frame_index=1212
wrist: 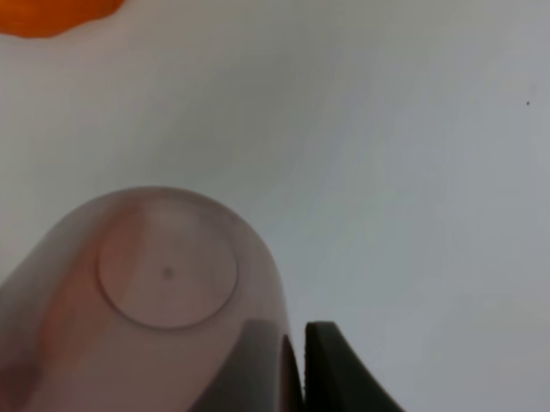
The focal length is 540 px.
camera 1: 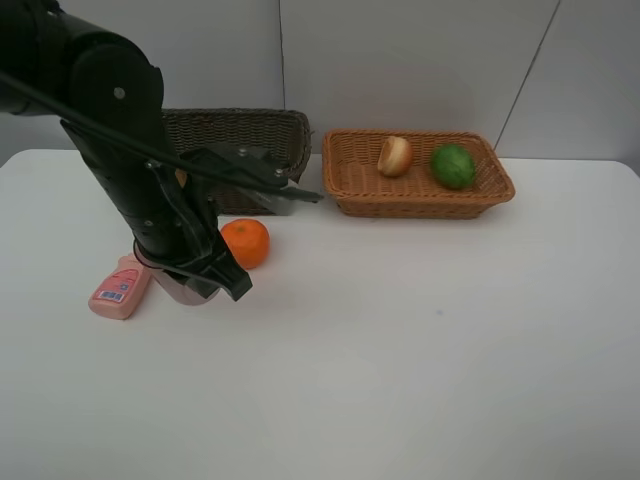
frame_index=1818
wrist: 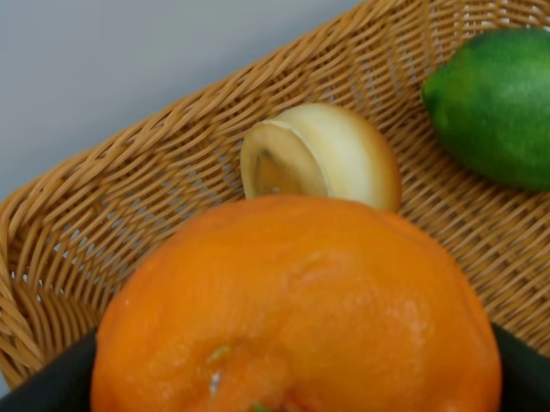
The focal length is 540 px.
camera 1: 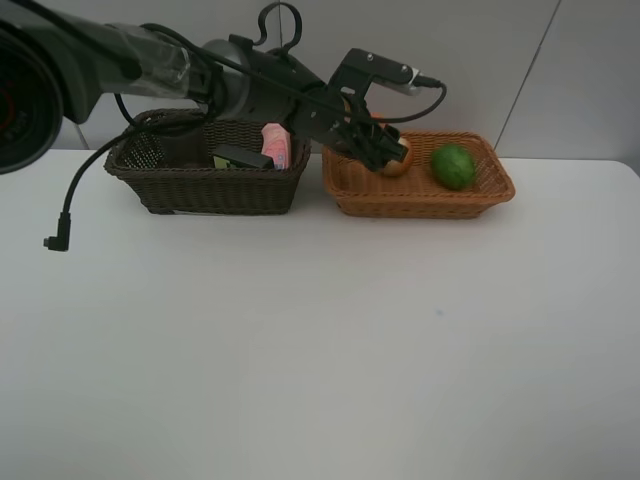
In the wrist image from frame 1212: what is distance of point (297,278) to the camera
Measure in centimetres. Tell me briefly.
Maybe 22.9 cm.
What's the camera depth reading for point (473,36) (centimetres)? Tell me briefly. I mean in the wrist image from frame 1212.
20.0 cm.
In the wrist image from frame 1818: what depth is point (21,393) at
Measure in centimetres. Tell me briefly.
9.0 cm from the camera.
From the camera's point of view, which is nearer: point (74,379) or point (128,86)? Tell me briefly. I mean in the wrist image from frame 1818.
Looks like point (74,379).
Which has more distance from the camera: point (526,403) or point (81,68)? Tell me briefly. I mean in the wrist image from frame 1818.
My answer is point (81,68).
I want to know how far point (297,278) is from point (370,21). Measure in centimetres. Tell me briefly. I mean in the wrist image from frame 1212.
Straight line: 10.5 cm.
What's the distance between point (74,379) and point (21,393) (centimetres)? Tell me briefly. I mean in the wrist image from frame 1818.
That's roughly 0.9 cm.
